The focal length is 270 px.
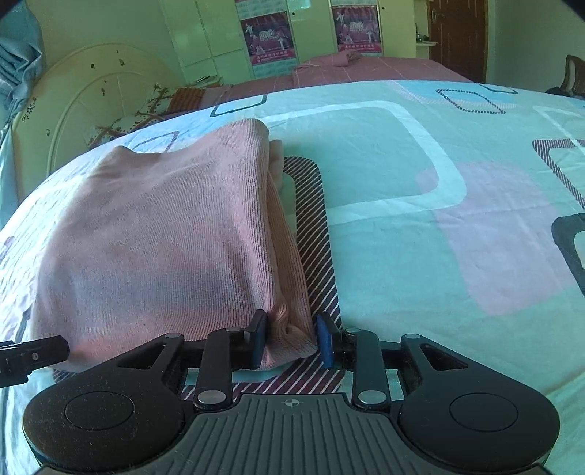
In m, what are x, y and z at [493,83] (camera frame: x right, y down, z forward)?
(2.387, -2.021, 2.102)

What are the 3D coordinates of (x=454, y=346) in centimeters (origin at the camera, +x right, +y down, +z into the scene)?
(9.3, 5.4, 13.0)

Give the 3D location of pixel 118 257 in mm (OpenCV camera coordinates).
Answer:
(-119, 3, 160)

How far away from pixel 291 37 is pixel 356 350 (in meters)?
2.426

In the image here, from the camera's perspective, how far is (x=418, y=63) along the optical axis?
128.5 centimetres

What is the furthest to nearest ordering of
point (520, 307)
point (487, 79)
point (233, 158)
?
point (487, 79) → point (233, 158) → point (520, 307)

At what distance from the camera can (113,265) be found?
6.11 inches

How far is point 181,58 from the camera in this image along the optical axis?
5.826 ft

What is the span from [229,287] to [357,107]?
0.338 meters

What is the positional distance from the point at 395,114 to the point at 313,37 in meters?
2.102

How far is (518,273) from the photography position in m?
0.144

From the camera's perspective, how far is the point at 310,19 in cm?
159.5

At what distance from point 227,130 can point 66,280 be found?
0.182 metres

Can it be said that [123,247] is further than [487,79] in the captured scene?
No

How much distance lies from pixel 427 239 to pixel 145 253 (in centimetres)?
19.8

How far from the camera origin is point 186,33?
5.242 ft

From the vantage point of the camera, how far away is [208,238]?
6.44 inches

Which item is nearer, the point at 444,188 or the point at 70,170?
the point at 444,188

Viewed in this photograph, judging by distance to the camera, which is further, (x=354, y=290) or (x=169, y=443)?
(x=354, y=290)

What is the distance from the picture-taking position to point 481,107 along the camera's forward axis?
32.4 cm

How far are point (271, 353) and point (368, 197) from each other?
160mm

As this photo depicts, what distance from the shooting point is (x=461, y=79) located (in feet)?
3.298

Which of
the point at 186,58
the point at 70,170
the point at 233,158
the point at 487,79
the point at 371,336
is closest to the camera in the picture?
the point at 371,336
